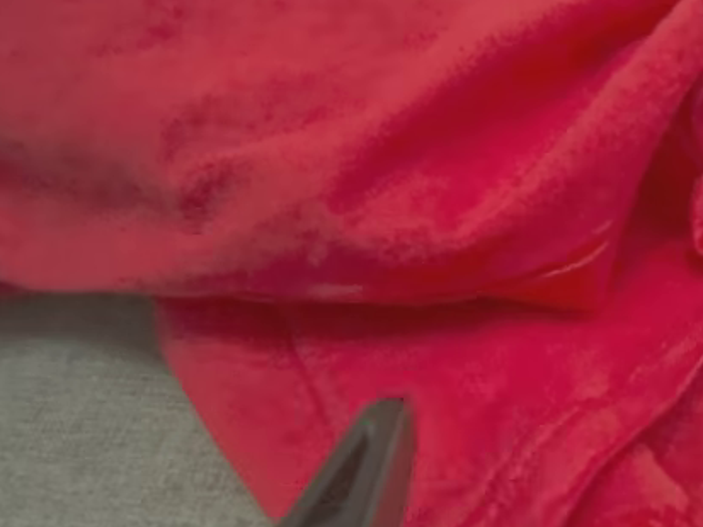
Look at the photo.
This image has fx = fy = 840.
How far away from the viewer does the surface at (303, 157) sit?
134mm.
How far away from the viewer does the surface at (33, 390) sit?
191mm.
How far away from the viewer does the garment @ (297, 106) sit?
140mm.
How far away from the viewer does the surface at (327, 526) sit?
86mm.
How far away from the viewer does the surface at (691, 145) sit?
148mm.
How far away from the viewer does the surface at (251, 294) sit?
149mm.
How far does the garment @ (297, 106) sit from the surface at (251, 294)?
32mm.
